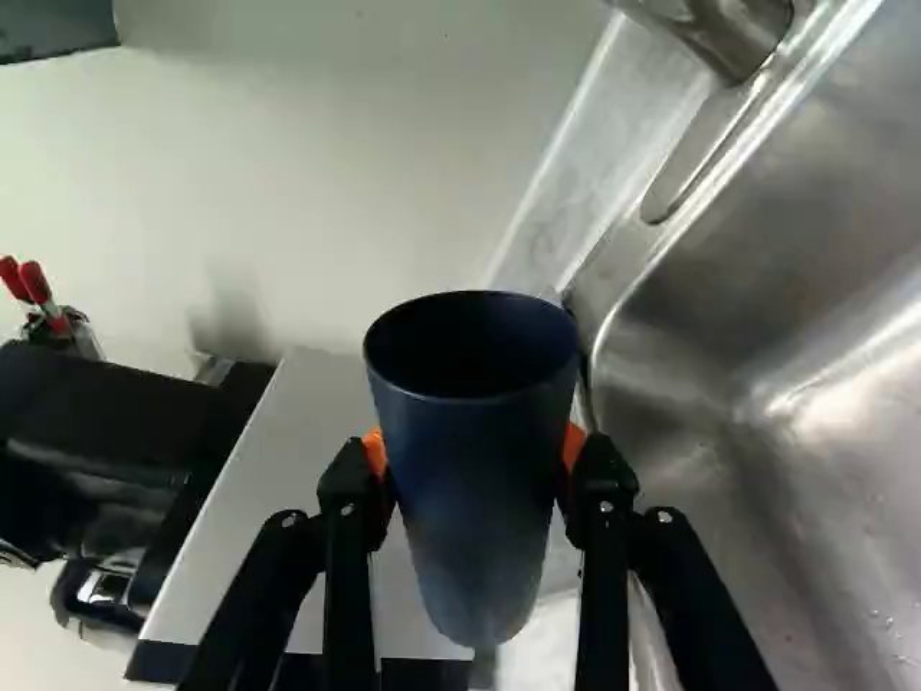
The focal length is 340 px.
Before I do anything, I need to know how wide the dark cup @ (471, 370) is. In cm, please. 6.1
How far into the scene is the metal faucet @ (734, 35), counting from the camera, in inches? 8.3
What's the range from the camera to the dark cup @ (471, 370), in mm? 183
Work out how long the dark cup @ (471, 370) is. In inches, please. 6.3
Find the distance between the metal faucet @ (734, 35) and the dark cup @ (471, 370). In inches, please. 10.8
